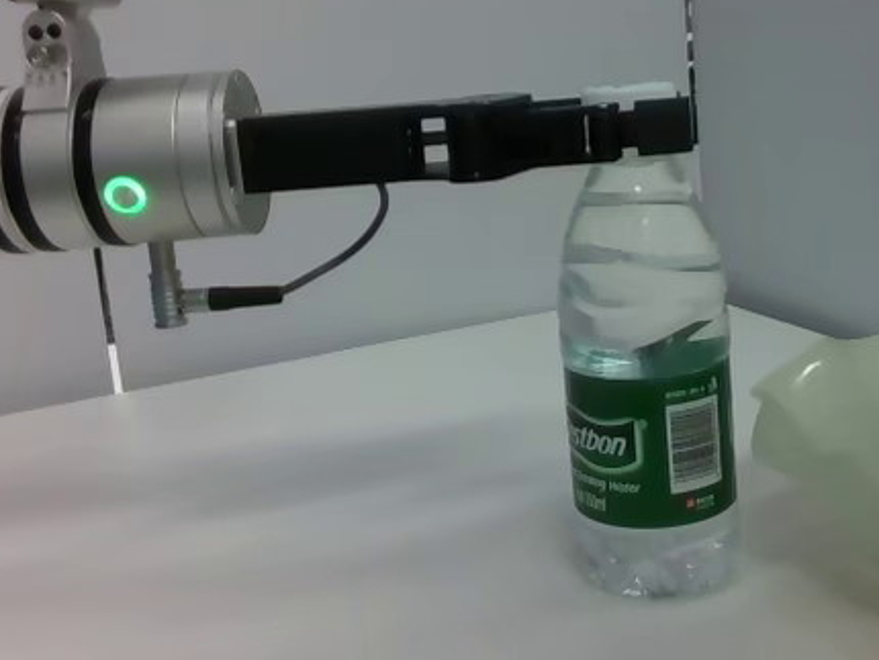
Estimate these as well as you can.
[request] How wide is the bottle, so I know how far to open the claw in millimetres? A rough figure will do. Answer in JSON.
[reply] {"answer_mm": 57}
[request] From the camera's point of view, which is nearer: the bottle or the pale green fruit plate? Answer in JSON.
[reply] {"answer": "bottle"}
[request] What distance is there between the pale green fruit plate seen at (853, 421) and the bottle seen at (646, 401) in millimetres? A rough figure will do. Answer in JSON.
[reply] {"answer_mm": 125}
